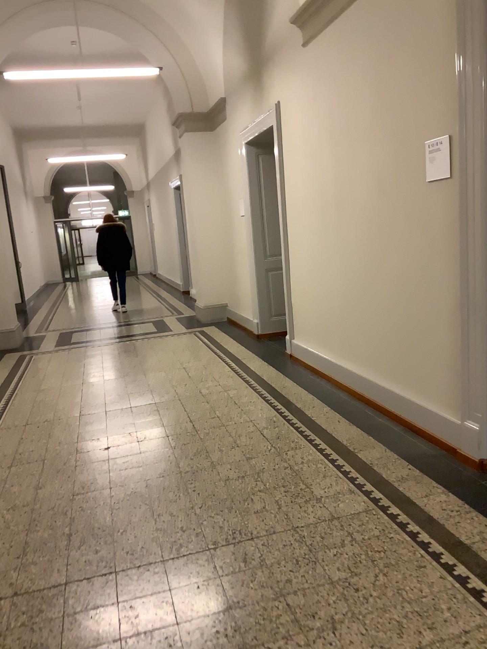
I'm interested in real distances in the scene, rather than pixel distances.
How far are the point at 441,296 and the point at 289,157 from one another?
246cm

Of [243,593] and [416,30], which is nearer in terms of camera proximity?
[243,593]

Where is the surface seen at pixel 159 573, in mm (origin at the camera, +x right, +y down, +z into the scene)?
(-338, 1047, 2211)

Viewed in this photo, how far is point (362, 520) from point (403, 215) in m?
1.80

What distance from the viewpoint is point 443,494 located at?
261cm

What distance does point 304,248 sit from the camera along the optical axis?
15.8ft

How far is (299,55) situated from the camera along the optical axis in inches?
178

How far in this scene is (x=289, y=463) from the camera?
10.2 feet

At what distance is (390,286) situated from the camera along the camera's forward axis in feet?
11.6

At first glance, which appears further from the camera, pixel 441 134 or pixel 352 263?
pixel 352 263

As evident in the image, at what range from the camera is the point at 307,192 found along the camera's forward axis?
4.67 m

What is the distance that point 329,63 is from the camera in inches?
158

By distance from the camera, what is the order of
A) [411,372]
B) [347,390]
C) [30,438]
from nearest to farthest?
[411,372] → [30,438] → [347,390]

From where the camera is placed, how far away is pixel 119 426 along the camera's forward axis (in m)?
3.99

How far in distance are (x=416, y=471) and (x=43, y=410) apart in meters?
3.07

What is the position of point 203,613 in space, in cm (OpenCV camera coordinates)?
(-14, 108, 196)

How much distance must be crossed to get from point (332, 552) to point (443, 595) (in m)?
0.47

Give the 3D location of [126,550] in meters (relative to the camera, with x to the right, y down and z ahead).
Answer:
(-0.51, 1.03, 2.39)

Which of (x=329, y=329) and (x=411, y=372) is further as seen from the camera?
(x=329, y=329)

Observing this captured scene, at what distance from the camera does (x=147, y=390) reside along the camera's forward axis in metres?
4.84

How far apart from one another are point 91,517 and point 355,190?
272 cm

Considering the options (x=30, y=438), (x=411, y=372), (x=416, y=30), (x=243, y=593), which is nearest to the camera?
(x=243, y=593)

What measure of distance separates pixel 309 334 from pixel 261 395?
0.89 metres
